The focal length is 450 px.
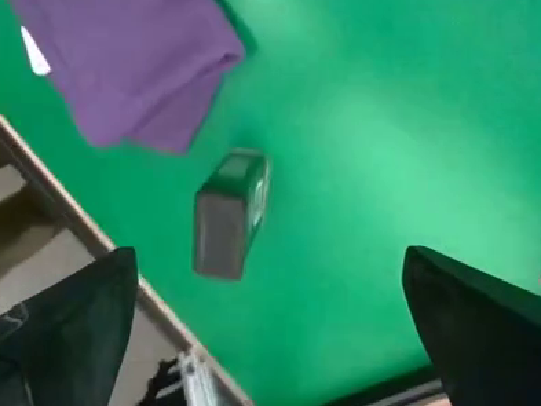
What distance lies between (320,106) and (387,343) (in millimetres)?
201

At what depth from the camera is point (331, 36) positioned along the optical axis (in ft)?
0.939

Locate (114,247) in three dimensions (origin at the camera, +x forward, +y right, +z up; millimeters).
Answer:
(381, -135, -38)

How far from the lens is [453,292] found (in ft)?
0.308

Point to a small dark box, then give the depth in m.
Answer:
[230,214], 0.249 m

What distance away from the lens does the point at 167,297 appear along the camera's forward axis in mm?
394

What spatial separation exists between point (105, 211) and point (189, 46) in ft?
0.545

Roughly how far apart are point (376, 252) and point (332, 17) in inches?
6.69

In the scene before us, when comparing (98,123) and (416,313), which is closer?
(416,313)

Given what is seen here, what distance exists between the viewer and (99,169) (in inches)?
13.92

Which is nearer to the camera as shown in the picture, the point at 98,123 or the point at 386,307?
the point at 98,123

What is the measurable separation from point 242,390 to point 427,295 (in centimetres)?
36.0

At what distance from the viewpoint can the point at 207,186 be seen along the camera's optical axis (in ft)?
0.841

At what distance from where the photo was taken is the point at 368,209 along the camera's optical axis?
12.97 inches

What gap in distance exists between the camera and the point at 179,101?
28.7cm

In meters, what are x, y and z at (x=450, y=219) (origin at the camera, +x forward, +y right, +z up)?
(0.323, 0.126, -0.011)

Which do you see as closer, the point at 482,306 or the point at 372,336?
the point at 482,306

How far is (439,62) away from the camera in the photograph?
0.928 feet
